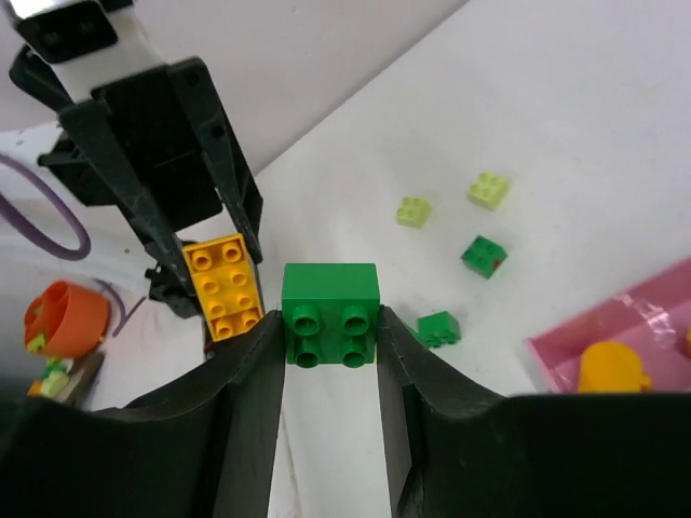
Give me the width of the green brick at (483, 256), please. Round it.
Roughly 3 centimetres
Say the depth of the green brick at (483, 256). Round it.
Roughly 43 centimetres
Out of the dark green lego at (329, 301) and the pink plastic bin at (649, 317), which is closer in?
The dark green lego
